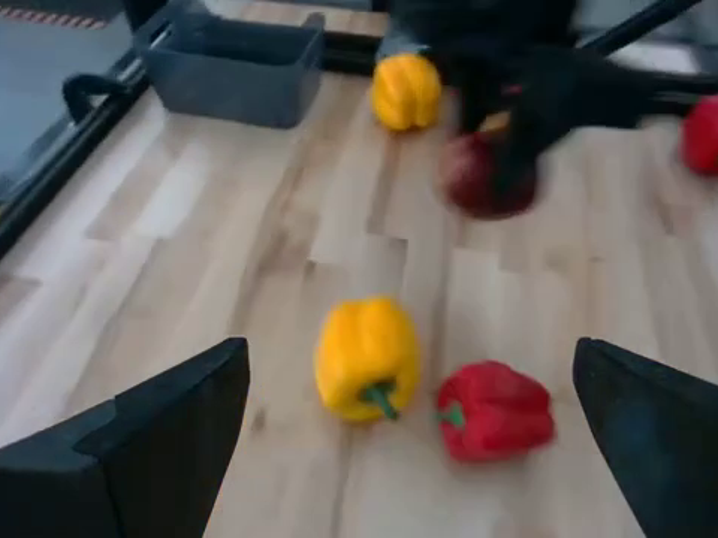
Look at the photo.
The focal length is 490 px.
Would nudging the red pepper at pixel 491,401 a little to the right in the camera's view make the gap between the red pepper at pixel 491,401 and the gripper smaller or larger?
larger
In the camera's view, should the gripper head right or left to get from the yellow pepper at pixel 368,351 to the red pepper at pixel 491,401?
right
